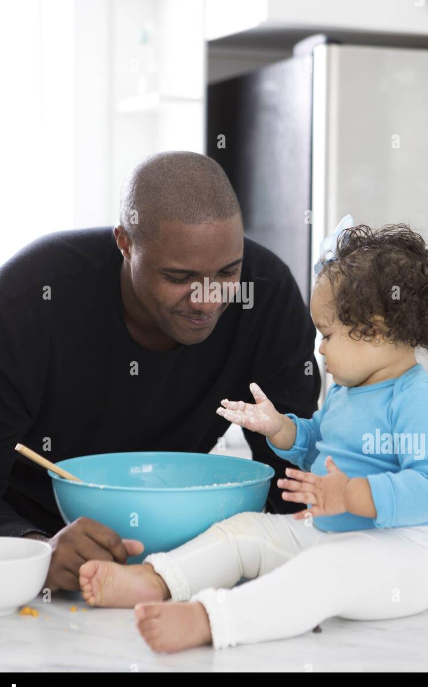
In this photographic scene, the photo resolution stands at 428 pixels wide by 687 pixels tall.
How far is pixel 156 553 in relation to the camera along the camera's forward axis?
41.1 inches

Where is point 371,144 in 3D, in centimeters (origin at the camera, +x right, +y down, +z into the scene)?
(41, -52, 250)

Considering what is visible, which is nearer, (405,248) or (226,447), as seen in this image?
(405,248)

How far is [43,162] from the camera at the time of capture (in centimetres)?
284

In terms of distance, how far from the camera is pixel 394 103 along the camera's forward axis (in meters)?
2.50

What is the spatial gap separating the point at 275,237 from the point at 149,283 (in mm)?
1396

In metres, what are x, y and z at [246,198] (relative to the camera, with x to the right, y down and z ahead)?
(0.10, -0.43, 2.83)

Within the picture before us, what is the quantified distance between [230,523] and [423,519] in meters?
0.21

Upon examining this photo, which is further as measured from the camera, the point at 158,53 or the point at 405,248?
the point at 158,53

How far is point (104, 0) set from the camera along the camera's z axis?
2.79m

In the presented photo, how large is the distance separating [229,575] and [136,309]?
50 centimetres

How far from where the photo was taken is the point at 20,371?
1.32m

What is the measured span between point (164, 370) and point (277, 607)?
59 cm

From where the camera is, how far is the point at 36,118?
2824 mm

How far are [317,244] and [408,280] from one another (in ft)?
4.40

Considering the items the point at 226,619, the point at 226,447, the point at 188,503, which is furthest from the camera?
the point at 226,447

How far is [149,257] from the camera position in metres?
1.31

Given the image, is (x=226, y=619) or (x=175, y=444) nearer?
(x=226, y=619)

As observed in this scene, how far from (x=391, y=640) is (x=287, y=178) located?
71.6 inches

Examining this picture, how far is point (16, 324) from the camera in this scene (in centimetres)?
133

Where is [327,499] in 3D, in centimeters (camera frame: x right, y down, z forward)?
(12, 16, 99)

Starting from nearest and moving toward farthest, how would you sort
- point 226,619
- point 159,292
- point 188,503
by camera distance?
point 226,619 < point 188,503 < point 159,292

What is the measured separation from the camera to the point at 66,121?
2802mm
